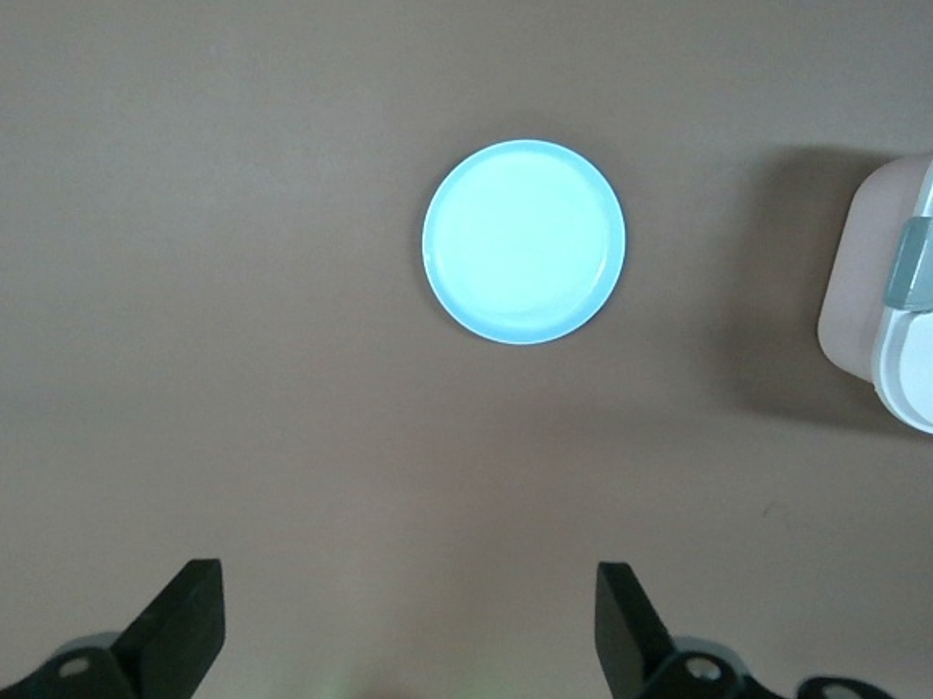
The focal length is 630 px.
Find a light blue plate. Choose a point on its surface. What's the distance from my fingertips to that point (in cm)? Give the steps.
Where the fingertips would meet: at (408, 597), depth ~ 16.4 cm
Light blue plate: at (526, 220), depth ~ 58.5 cm
Ahead = object depth - fingertip depth = 58.5 - 16.4 = 42.1 cm
Right of the fingertips ~ 8.2 cm
Down from the fingertips ~ -19.0 cm
Total distance = sqrt(ahead**2 + right**2 + down**2) = sqrt(42.1**2 + 8.2**2 + (-19.0)**2) = 46.9 cm
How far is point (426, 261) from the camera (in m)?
0.585
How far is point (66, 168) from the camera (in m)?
0.597
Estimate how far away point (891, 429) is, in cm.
61.3
